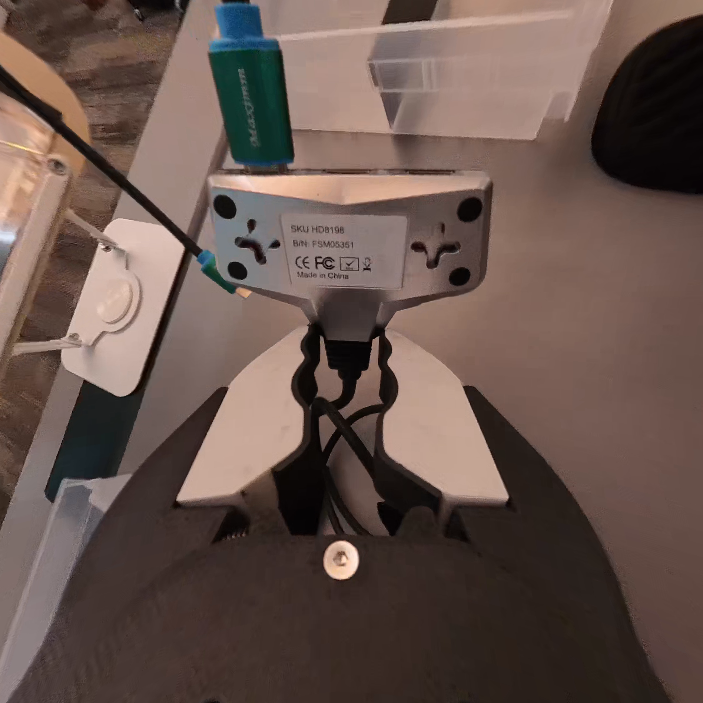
what is distance of the grey table at 553,343 to the camera
[A] 5.1 cm [B] 10.9 cm [C] 23.2 cm [D] 49.8 cm

[C]

So which is further, the white bracket at 118,304 or the silver HDMI switch at 347,243?
[A] the white bracket [B] the silver HDMI switch

[A]

Tell me the distance from the camera to the green HDMI plug at 257,104.
[A] 8.2 cm [B] 12.5 cm [C] 19.2 cm [D] 5.3 cm

[A]

